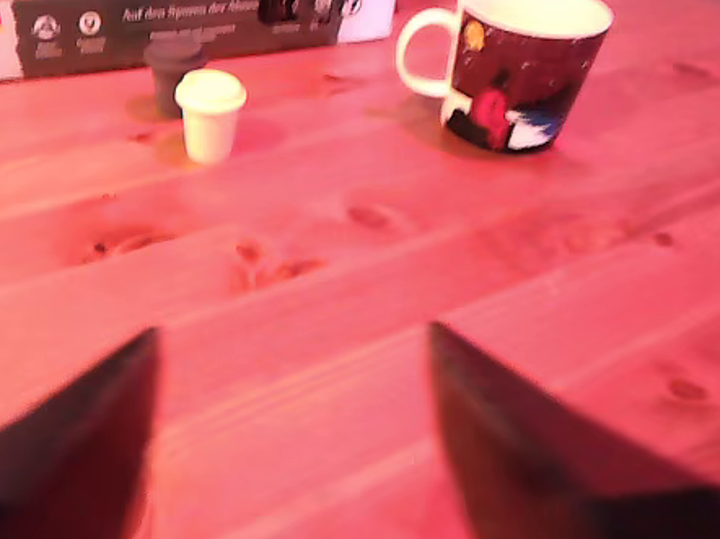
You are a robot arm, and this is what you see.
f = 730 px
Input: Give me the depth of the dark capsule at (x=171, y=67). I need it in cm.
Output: 40.8 centimeters
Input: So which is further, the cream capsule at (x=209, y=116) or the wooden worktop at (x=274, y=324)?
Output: The cream capsule
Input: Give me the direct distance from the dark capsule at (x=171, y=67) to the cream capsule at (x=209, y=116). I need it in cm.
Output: 5.0 centimeters
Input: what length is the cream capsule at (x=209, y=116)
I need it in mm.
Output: 51 millimeters
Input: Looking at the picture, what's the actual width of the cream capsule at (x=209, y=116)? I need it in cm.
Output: 2.9 centimeters
